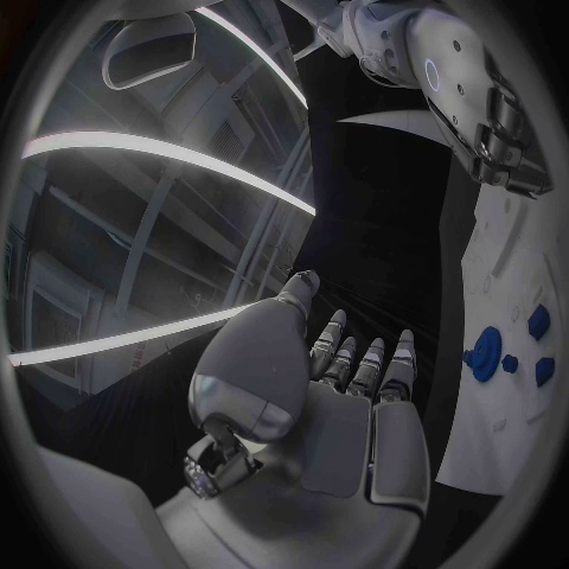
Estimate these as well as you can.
**What's the range from the camera to the spot at pixel (154, 177)?**
1.26 meters

**What's the range from the camera to the spot at pixel (266, 155)?**
2.49 meters

**What's the range from the camera to the spot at pixel (371, 158)?**
1.09 meters

**What's the range from the camera to the spot at pixel (360, 264)?**
1.27 meters

